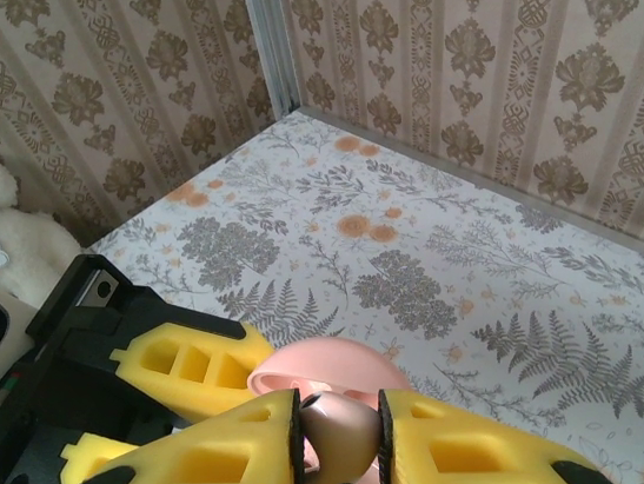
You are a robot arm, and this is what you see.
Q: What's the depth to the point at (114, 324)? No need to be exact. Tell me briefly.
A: 146 millimetres from the camera.
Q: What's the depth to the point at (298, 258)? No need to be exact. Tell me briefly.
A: 569 millimetres from the camera.
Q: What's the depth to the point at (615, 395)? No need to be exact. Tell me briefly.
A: 399 millimetres from the camera.
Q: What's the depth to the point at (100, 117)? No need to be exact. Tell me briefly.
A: 649 millimetres from the camera.
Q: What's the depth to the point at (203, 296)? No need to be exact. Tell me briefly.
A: 552 millimetres from the camera.
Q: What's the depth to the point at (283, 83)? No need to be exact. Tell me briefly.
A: 827 millimetres from the camera.
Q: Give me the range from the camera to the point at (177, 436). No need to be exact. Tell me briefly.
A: Maybe 72 millimetres.
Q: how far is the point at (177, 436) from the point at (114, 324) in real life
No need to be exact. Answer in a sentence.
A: I'd say 86 millimetres.
